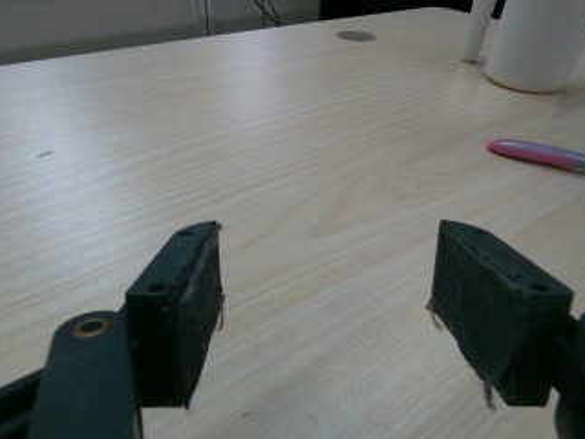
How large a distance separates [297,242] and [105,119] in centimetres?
20.4

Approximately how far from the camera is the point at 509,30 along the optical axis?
1.069 feet

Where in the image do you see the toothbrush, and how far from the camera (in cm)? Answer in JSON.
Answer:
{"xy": [580, 163], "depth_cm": 23.7}

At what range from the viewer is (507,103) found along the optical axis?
32.7cm

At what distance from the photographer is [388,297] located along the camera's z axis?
0.16m

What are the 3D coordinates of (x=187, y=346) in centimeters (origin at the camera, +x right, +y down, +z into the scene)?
(-2.0, 2.4, 7.4)

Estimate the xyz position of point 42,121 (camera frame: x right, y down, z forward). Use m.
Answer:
(-0.190, -0.074, 0.302)

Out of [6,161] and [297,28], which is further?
[297,28]

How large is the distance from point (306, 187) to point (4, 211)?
16.2cm

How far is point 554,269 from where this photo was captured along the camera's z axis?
0.571 ft

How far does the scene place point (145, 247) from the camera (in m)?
0.19

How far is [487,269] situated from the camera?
7.7 centimetres

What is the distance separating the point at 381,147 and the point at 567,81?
0.684ft

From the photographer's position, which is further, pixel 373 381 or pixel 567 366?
pixel 373 381

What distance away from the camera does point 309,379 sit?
0.441 feet

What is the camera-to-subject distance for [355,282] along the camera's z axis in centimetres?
16.9

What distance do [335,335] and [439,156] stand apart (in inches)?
6.21

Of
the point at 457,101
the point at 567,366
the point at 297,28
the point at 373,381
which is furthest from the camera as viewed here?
the point at 297,28
